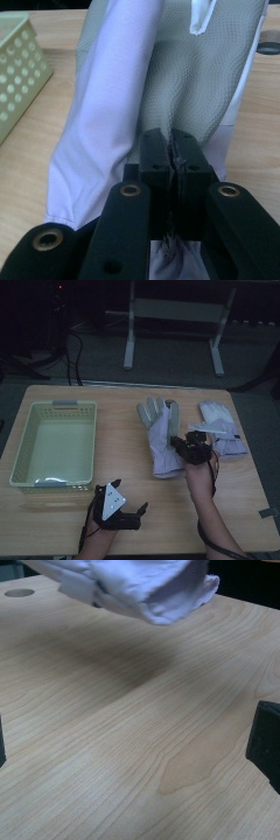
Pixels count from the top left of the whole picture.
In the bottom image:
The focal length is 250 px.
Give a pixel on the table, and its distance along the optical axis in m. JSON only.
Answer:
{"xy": [99, 735], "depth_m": 0.170}

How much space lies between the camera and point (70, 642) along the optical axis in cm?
27.4

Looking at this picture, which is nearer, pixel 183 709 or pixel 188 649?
pixel 183 709

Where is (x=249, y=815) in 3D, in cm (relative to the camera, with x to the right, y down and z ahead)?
(5.5, 6.0, 13.9)

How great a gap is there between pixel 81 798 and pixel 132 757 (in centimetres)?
4.1

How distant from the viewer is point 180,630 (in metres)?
0.320

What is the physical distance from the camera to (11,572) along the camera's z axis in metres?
1.399

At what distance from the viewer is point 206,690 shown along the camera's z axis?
226 mm

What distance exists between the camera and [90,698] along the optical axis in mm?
201

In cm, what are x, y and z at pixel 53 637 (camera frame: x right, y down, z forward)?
(-10.0, -7.2, 27.9)

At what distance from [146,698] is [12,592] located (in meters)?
0.349

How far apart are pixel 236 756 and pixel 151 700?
0.237ft

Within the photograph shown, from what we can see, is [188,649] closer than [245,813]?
No

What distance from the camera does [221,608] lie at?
392mm

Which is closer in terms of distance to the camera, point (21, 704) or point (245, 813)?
point (245, 813)

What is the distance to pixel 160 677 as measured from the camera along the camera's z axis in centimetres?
23.5

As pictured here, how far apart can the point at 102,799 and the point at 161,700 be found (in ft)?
0.323

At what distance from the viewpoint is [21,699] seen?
0.623ft
